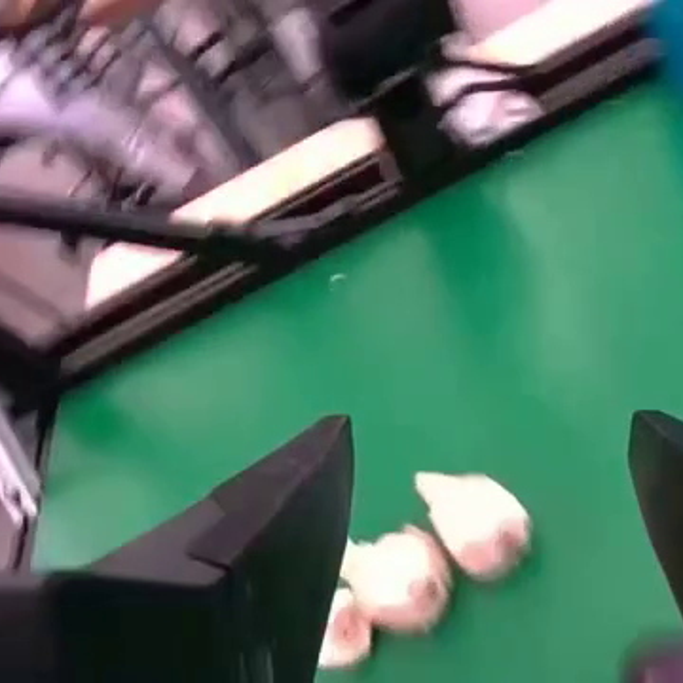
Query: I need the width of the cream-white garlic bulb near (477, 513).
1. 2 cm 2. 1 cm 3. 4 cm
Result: 3. 4 cm
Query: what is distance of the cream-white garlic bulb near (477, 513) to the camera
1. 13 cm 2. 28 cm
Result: 2. 28 cm
